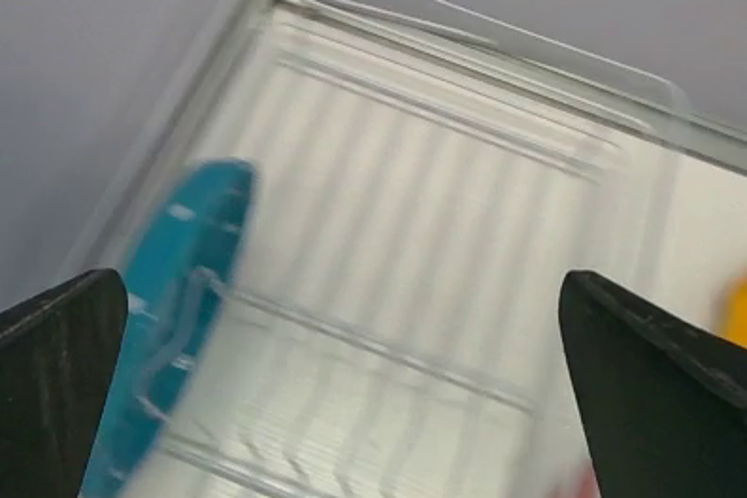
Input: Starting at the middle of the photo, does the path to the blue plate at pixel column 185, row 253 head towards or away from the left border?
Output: Towards.
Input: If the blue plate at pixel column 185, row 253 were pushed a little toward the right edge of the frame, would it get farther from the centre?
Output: No.
